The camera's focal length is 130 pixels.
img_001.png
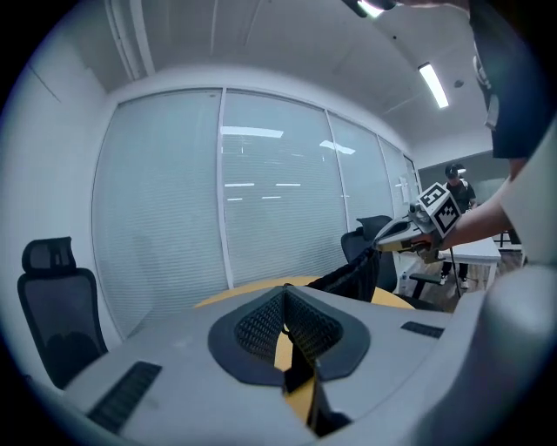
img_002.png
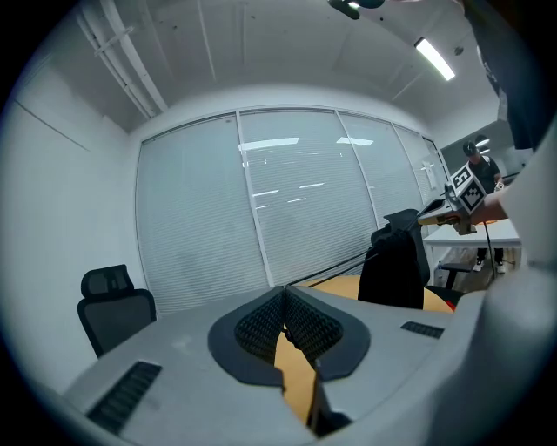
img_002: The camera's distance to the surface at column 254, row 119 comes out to 1008 millimeters.
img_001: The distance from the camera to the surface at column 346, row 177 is 1165 millimeters.
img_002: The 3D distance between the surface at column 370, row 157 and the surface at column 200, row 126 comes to 1686 millimeters.
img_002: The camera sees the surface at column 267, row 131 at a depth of 1010 millimeters.
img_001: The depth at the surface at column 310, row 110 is 1074 millimeters.
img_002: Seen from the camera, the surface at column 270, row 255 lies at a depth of 926 millimeters.
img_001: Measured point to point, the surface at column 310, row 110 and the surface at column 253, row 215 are 1217 millimeters apart.
